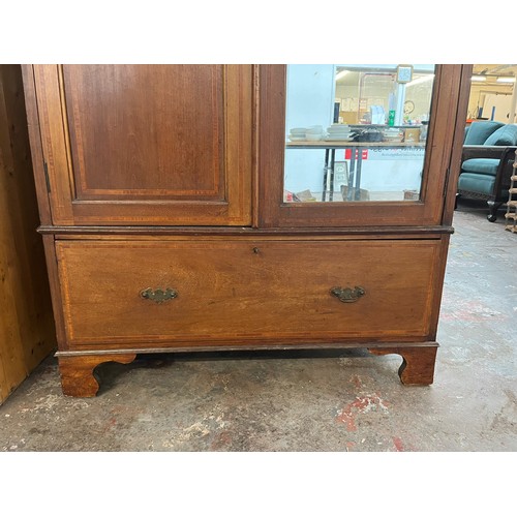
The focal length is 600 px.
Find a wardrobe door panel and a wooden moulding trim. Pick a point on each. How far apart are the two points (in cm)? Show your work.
Wardrobe door panel: at (146, 142), depth ~ 168.3 cm
Wooden moulding trim: at (246, 232), depth ~ 174.9 cm
Gap in the image plane ~ 37.3 cm
Depth gap = 174.9 - 168.3 = 6.6 cm
Straight-line distance = sqrt(gap in the image plane**2 + depth gap**2) = sqrt(37.3**2 + 6.6**2) = 37.9 cm
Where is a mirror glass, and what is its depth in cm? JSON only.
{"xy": [356, 131], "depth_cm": 185.6}
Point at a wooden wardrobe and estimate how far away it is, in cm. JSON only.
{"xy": [222, 220], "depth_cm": 174.5}
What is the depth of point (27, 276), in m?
1.943
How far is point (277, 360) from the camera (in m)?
2.084
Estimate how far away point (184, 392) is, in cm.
189.2
